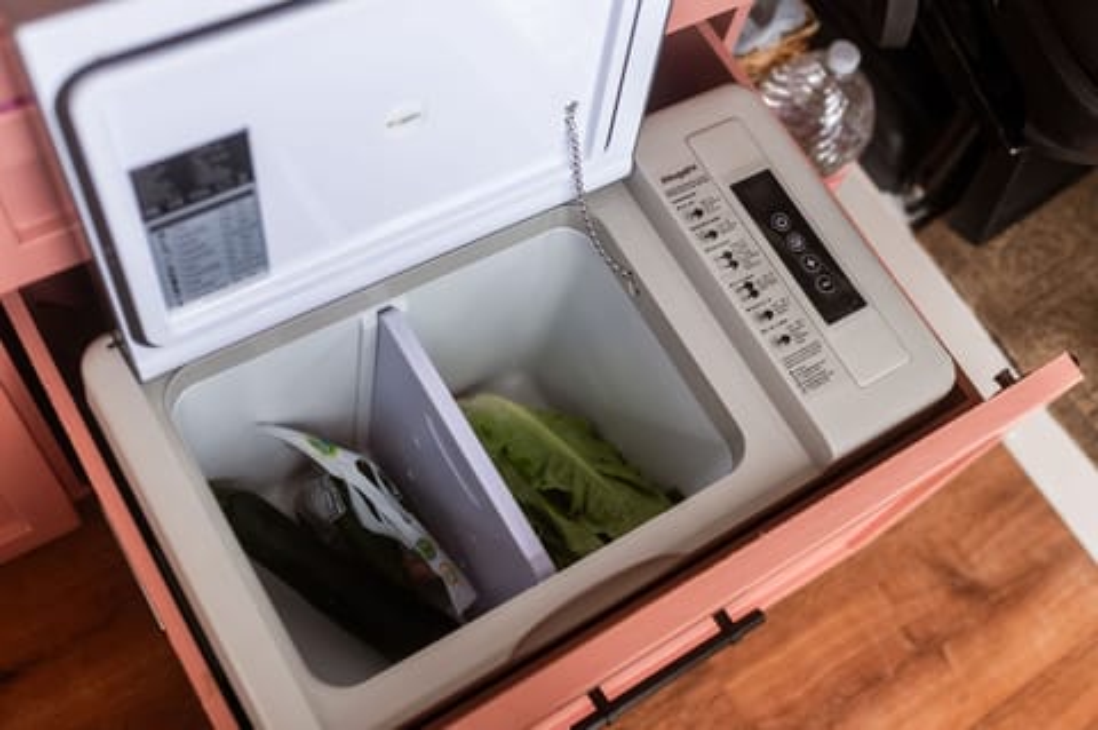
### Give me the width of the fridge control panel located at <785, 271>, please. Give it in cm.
11.9 cm.

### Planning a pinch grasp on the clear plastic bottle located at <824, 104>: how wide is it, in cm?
8.9 cm.

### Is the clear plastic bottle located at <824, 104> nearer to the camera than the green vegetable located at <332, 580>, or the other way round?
The green vegetable.

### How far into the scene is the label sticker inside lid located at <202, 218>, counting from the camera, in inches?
44.0 in.

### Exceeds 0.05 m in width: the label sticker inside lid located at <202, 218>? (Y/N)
Y.

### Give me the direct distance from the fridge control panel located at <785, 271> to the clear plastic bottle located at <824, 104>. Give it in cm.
47.8 cm.

